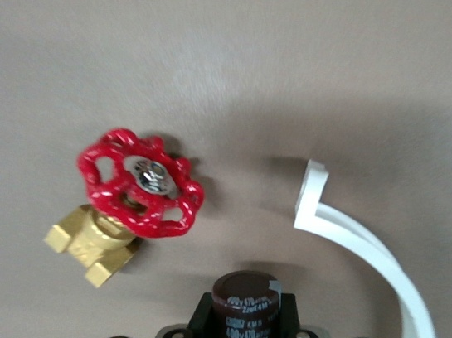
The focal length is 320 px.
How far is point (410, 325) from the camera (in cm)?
15.5
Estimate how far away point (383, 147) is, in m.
0.148
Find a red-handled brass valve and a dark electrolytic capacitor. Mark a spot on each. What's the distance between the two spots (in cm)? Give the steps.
Red-handled brass valve: pixel (150, 183), depth ≈ 12.5 cm
Dark electrolytic capacitor: pixel (245, 296), depth ≈ 13.0 cm
Gap across the image ≈ 5.9 cm
Depth gap = 13.0 - 12.5 = 0.5 cm
Total distance = sqrt(gap across the image^2 + depth gap^2) = sqrt(5.9^2 + 0.5^2) = 5.9 cm
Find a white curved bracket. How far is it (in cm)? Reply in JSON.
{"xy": [316, 218], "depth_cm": 13.3}
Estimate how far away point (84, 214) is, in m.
0.147
